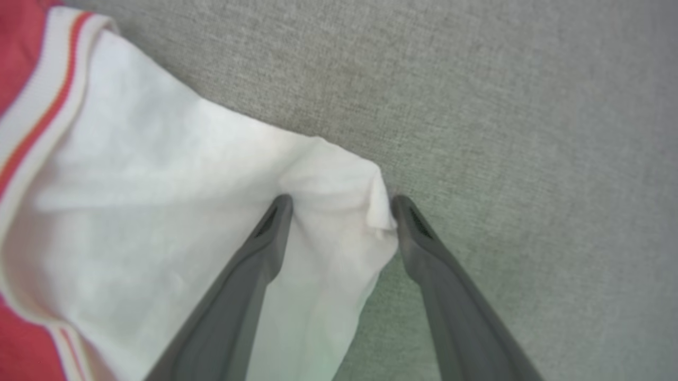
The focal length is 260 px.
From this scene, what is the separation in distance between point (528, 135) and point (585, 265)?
0.070 metres

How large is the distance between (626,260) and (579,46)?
106 mm

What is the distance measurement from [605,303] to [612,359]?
4.4cm

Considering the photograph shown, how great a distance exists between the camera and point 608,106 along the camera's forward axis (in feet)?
0.341

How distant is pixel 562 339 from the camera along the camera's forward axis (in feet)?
0.391

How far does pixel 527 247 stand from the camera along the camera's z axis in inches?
4.16

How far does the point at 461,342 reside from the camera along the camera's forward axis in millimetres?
60

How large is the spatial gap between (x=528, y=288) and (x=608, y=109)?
3.31 inches

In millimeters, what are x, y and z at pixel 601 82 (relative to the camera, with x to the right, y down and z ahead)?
(110, -44, 102)

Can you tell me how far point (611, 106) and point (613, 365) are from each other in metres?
0.147

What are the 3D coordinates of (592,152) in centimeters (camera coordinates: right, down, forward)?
(10.7, -1.5, 10.5)

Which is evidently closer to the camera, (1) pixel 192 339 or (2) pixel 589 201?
(1) pixel 192 339

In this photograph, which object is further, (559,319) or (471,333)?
(559,319)

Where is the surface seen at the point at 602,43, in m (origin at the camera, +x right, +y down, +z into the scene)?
(0.110, -0.061, 0.101)

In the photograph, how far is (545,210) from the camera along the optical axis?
0.104 meters

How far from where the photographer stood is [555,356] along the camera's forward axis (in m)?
0.121

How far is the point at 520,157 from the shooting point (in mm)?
100

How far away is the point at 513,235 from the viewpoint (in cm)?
10.4

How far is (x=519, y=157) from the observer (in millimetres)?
100

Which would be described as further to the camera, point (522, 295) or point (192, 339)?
point (522, 295)

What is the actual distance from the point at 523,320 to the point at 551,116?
0.089 meters
